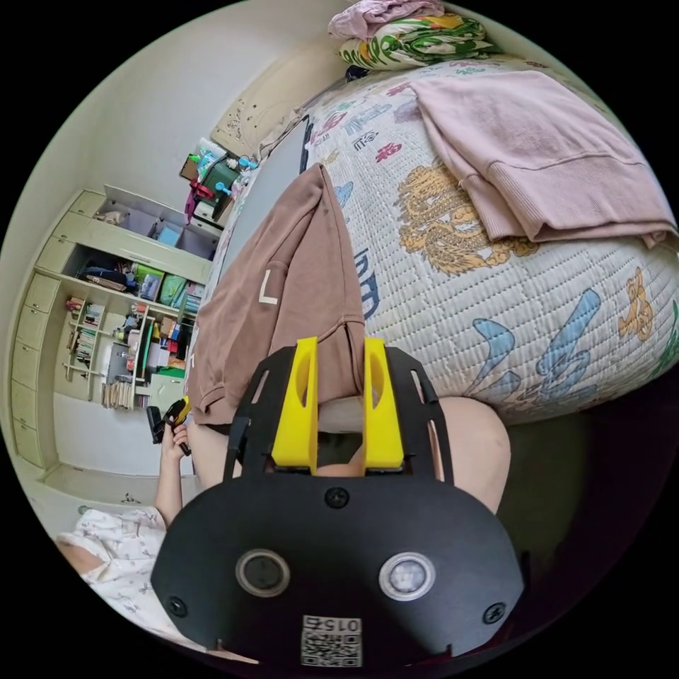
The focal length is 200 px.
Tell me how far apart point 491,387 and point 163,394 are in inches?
147.43

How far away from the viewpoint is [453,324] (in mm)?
194

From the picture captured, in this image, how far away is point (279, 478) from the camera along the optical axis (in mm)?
50

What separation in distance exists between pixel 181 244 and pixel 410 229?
461.1 cm

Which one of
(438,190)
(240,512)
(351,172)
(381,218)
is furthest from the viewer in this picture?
(351,172)

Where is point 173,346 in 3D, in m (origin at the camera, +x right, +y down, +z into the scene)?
(-2.994, 0.012, 2.873)

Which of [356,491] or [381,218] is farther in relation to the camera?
[381,218]

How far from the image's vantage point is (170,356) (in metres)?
2.838

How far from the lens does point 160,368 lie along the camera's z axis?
2.625 m

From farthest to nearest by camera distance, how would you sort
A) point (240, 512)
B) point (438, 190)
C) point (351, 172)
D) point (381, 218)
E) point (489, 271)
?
point (351, 172) → point (381, 218) → point (438, 190) → point (489, 271) → point (240, 512)

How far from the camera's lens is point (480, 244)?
0.583ft

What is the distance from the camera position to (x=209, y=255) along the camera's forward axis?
11.436ft

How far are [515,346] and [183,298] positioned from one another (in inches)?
137.44

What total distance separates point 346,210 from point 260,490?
436 millimetres

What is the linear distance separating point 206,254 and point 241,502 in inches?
188.86

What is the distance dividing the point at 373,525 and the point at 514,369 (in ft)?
0.700

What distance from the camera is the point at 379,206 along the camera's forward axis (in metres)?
0.288

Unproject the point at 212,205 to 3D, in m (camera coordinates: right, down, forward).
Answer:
(-1.959, -2.158, 2.254)

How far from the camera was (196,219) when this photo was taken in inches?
90.38

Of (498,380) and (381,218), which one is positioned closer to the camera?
(498,380)

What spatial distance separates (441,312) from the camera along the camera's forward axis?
0.202m

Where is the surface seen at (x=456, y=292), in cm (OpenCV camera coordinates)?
(12.7, -5.8, 19.2)
